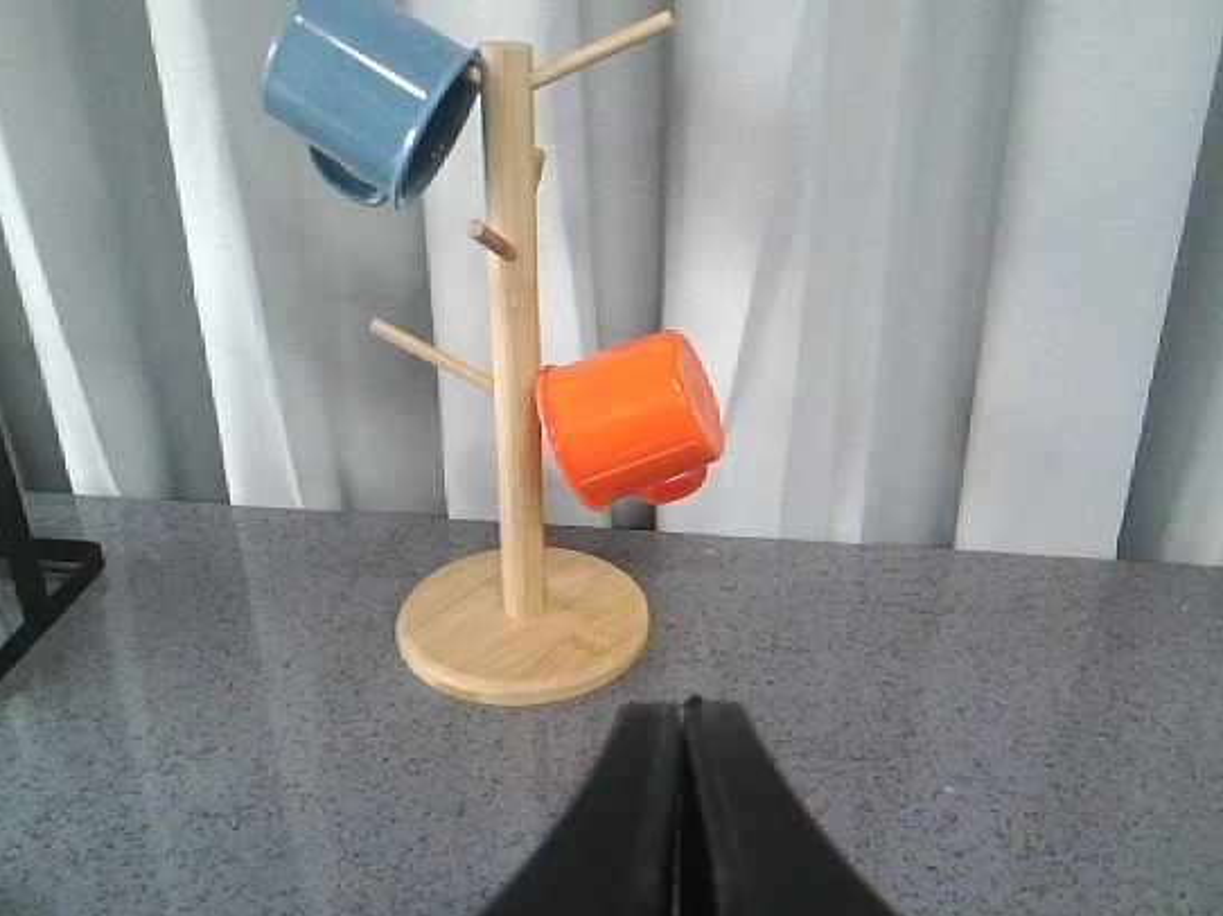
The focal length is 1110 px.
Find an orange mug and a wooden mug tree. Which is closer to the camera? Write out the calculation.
Orange mug: pixel (630, 416), depth ≈ 49.8 cm
Wooden mug tree: pixel (526, 621), depth ≈ 57.9 cm
Depths: 49.8 < 57.9
Closer to the camera: orange mug
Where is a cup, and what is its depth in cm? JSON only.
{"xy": [364, 80], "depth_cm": 44.7}
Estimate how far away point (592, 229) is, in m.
0.61
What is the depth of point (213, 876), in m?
0.44
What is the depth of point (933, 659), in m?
0.58
